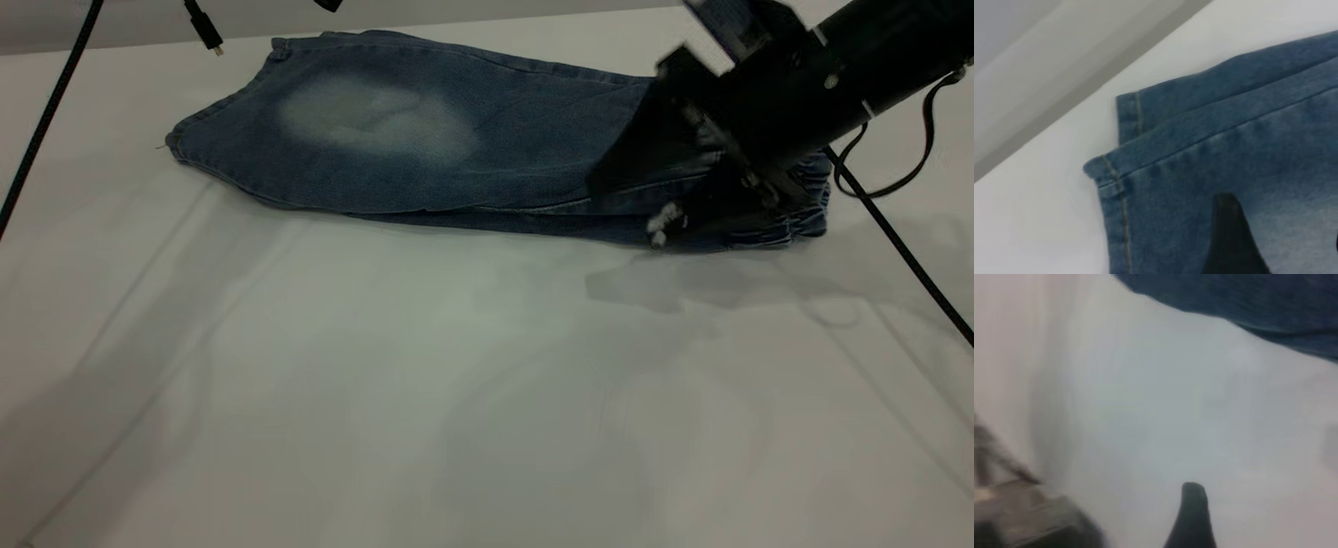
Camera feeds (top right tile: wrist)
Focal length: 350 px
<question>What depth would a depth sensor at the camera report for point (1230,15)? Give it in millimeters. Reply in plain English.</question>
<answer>Roughly 260 millimeters from the viewpoint.</answer>
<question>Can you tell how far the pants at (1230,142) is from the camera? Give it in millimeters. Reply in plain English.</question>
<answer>Estimated at 231 millimeters.</answer>
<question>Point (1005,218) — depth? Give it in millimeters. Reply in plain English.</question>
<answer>Close to 272 millimeters.</answer>
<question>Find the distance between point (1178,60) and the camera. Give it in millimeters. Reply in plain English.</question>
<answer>Point (1178,60) sits about 262 millimeters away.</answer>
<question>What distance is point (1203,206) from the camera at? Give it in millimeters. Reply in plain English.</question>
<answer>Depth: 232 millimeters.</answer>
